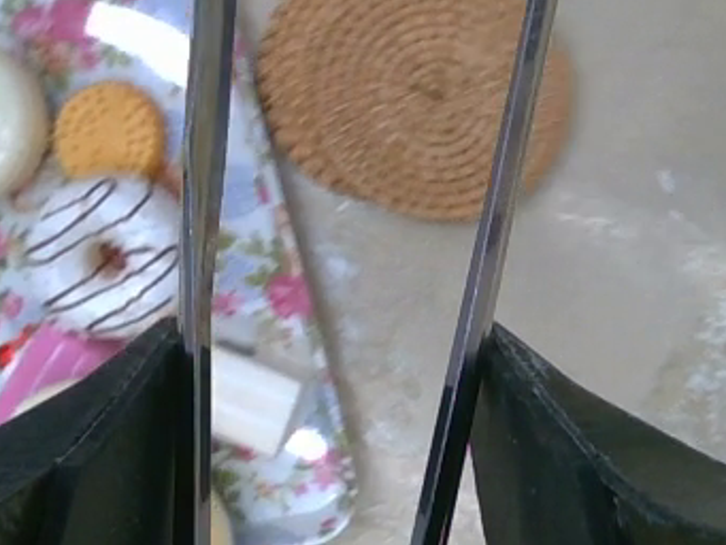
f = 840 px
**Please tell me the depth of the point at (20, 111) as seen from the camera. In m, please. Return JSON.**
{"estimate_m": 0.335}

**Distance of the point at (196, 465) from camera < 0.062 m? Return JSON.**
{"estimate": false}

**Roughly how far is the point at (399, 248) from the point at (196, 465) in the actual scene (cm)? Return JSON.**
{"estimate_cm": 21.7}

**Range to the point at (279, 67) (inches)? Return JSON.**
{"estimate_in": 13.5}

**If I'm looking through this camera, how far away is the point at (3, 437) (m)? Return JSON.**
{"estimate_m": 0.090}

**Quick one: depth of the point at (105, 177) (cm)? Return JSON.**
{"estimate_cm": 32.5}

